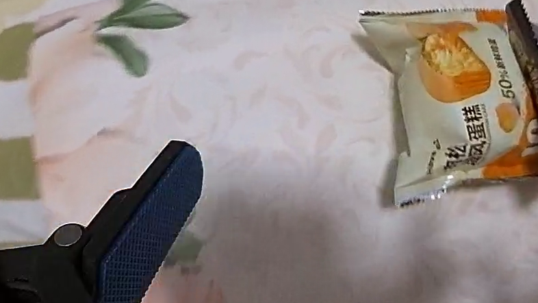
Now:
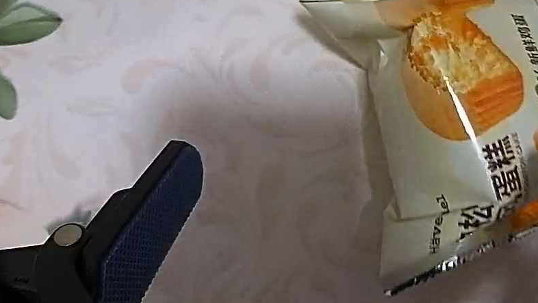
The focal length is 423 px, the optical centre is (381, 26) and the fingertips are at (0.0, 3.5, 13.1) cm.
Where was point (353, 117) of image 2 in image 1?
[384, 102]
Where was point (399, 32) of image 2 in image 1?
[418, 41]
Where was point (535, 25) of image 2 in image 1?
[503, 45]
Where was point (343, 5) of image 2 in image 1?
[386, 24]
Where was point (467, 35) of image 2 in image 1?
[457, 45]
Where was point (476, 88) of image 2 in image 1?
[460, 74]
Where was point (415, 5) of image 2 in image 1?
[429, 27]
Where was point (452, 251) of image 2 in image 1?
[442, 178]
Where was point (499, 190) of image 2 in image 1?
[471, 135]
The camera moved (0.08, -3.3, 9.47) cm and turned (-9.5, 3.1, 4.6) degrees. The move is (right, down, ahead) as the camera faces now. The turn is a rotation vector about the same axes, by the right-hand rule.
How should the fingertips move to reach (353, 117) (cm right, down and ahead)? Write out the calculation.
In image 1: (384, 102)
Lens distortion: small
Corrected for the turn = (384, 102) rotated by (9.5, -3.1, -4.6) degrees = (364, 32)
Disparity in y = 32 - 117 = -85 px
Pixels from centre = 32 - 26 = 6 px
Depth = (focal length × move down - pixels from centre × move ahead) / disparity = (423 × (-3.3) - 6 × 9.47) / (-85) = (-1395.9 - 56.82) / (-85) = -1452.72 / (-85) = 17.1 cm
Right of the camera = (x - centre x) × depth / focal length = (353 - 381) × 17.1 / 423 = -1.1 cm
Down from the camera = (y - centre y) × depth / focal length = (117 - 26) × 17.1 / 423 = 3.7 cm
Offset = (right, down, depth) - fingertips = (-1.1, 3.7, 17.1) - (0.0, 3.5, 13.1) = (-1.1, 0.2, 4.0) cm
Would the fingertips close on that exact spot? no
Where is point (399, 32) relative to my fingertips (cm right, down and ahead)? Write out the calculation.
In image 1: (418, 41)
Lens distortion: small
Corrected for the turn = (418, 41) rotated by (9.5, -3.1, -4.6) degrees = (393, -31)
Disparity in y = -31 - 32 = -63 px
Pixels from centre = -31 - 26 = -57 px
Depth = (focal length × move down - pixels from centre × move ahead) / disparity = (423 × (-3.3) - (-57) × 9.47) / (-63) = (-1395.9 - (-539.79)) / (-63) = -856.11 / (-63) = 13.6 cm
Right of the camera = (x - centre x) × depth / focal length = (399 - 381) × 13.6 / 423 = 0.6 cm
Down from the camera = (y - centre y) × depth / focal length = (32 - 26) × 13.6 / 423 = 0.2 cm
Offset = (right, down, depth) - fingertips = (0.6, 0.2, 13.6) - (0.0, 3.5, 13.1) = (0.6, -3.3, 0.5) cm
Would the fingertips close on that exact spot? no
